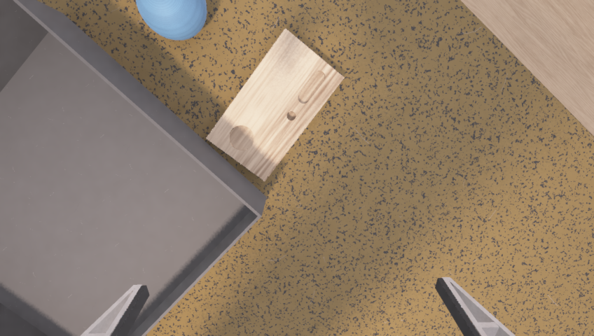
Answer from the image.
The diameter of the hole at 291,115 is 0.008 metres.
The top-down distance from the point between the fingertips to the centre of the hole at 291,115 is 0.067 metres.
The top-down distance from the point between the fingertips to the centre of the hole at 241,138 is 0.063 metres.
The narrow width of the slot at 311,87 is 0.010 metres.
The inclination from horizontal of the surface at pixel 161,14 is 36 deg.
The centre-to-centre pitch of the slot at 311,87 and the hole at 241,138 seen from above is 0.074 metres.
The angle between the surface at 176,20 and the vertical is 40 deg.
